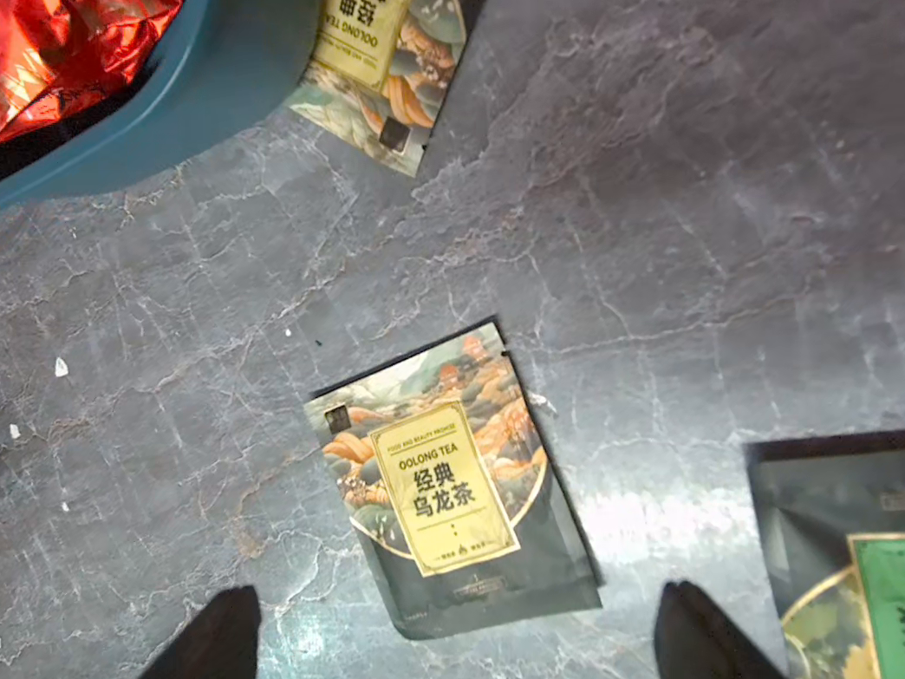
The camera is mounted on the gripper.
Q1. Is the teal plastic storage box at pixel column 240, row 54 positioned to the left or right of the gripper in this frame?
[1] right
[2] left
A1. [2]

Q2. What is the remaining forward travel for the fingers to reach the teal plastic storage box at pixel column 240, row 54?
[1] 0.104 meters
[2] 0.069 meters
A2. [1]

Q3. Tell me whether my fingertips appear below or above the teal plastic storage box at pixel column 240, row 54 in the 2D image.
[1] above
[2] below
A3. [2]

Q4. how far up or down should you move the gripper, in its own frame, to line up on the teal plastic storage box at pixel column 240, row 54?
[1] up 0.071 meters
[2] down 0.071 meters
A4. [1]

